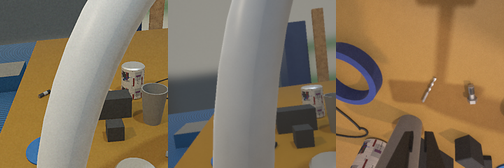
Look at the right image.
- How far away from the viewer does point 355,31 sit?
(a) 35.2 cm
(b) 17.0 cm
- (b) 17.0 cm
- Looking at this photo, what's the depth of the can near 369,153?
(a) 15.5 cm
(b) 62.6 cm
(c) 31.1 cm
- (c) 31.1 cm
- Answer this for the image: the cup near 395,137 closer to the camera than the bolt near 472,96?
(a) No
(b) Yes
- (a) No
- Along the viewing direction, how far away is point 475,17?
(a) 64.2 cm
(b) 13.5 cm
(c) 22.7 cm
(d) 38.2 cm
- (b) 13.5 cm
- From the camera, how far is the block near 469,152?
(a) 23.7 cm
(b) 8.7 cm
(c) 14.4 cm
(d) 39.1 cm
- (a) 23.7 cm
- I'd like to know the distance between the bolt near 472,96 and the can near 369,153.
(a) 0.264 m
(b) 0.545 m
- (a) 0.264 m
